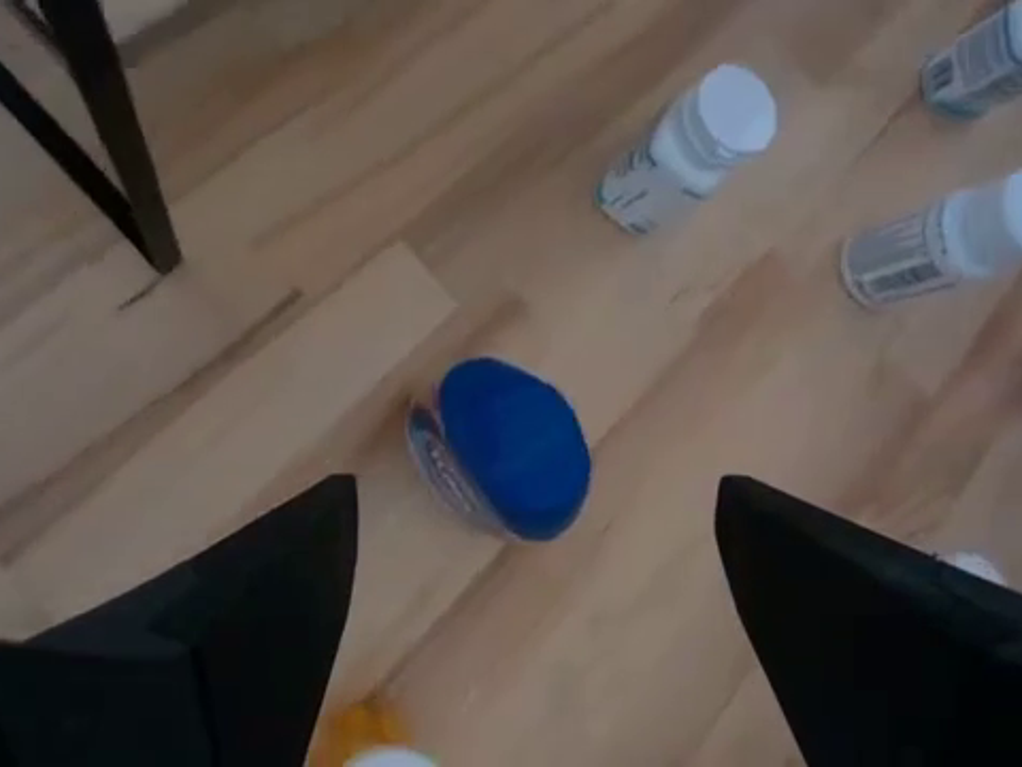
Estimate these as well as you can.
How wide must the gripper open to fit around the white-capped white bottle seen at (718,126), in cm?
I'd estimate 4 centimeters.
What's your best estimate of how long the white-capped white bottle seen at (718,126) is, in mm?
My estimate is 89 millimeters.
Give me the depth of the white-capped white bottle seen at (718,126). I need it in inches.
Maybe 11 inches.
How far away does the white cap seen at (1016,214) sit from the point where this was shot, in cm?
Maybe 31 centimeters.
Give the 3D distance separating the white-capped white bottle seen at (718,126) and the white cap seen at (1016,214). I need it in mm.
It's about 154 millimeters.
